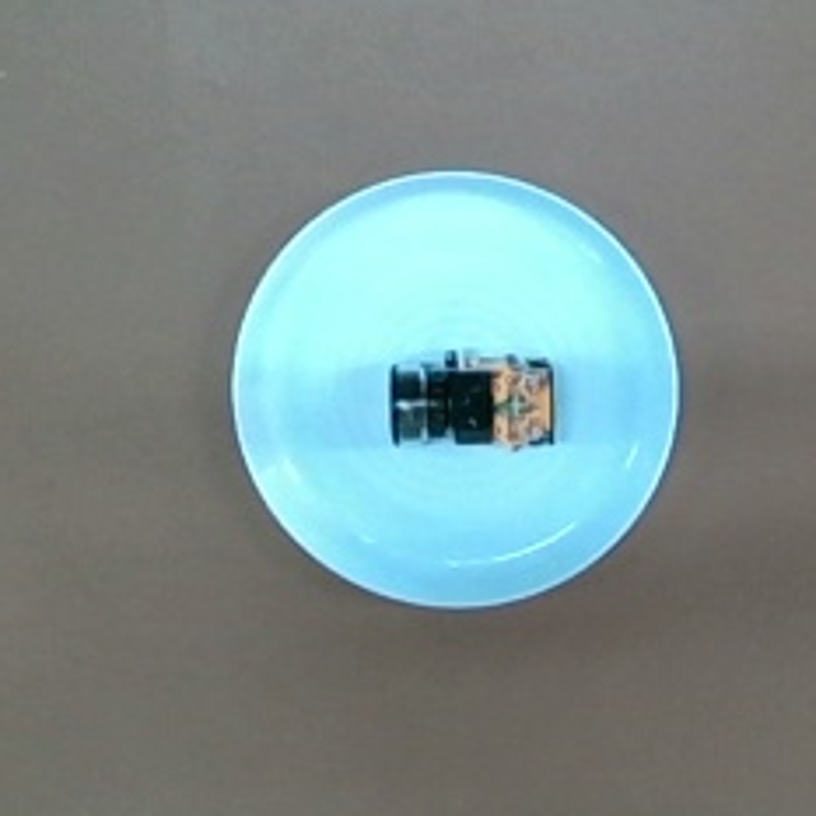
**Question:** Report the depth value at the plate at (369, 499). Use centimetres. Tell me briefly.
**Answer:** It's 59.1 cm away.

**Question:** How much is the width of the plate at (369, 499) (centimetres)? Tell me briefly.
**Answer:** It measures about 18.6 cm.

